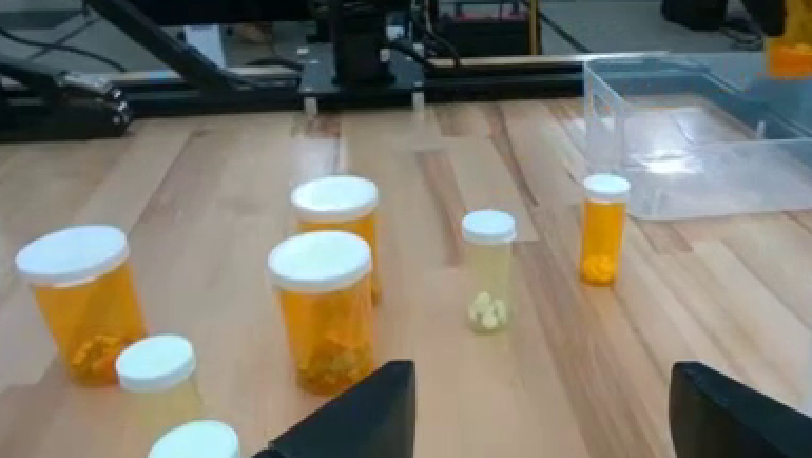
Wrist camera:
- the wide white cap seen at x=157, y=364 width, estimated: 0.028 m
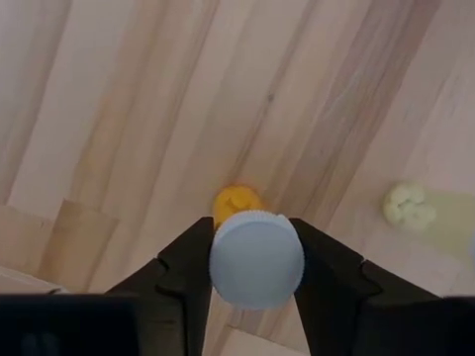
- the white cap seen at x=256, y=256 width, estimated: 0.024 m
